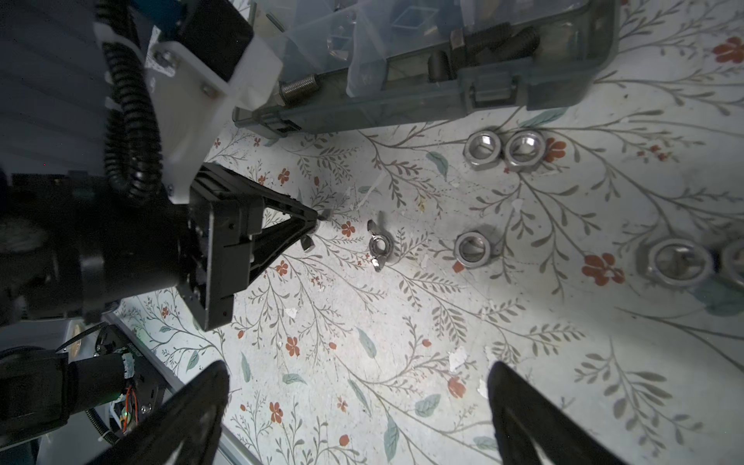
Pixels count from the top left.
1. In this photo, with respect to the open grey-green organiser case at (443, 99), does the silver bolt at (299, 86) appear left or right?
left
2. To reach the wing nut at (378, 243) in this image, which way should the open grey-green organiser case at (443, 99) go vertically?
down
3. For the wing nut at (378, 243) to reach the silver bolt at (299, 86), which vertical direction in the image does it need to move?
up
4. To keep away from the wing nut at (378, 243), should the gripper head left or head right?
left
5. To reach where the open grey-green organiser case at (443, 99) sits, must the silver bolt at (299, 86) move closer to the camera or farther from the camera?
closer
